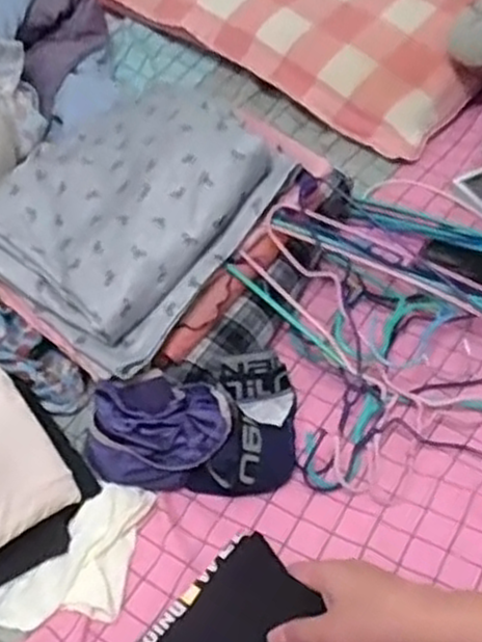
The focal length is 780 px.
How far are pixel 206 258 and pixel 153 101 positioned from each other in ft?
0.60

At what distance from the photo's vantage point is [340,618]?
0.50 m

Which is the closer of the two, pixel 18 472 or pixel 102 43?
pixel 18 472

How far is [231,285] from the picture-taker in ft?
2.54

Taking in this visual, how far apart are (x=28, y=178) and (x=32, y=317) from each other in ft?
0.47

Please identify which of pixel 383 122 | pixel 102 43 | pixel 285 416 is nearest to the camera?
pixel 285 416

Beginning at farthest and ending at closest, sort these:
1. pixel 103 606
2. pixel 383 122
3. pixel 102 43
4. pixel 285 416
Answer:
pixel 102 43, pixel 383 122, pixel 285 416, pixel 103 606

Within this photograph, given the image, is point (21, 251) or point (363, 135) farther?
point (363, 135)

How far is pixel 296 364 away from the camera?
31.30 inches

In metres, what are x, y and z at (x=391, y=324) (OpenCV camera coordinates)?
(0.149, 0.005, 0.782)

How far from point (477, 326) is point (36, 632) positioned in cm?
50.3

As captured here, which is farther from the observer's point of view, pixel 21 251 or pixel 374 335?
pixel 374 335

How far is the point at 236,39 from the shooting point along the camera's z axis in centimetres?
111.4

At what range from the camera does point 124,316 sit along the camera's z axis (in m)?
0.71

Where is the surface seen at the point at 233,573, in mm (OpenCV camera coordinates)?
(-6, 200, 596)

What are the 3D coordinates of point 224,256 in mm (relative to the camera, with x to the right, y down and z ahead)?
(-15, -59, 754)

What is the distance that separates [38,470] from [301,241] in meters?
0.33

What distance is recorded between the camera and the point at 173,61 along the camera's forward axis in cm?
117.9

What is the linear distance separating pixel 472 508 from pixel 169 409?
11.34 inches

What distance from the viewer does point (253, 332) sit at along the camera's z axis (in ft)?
2.57

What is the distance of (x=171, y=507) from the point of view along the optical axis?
687 mm

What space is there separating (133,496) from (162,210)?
26.2cm

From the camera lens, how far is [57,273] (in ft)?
2.42
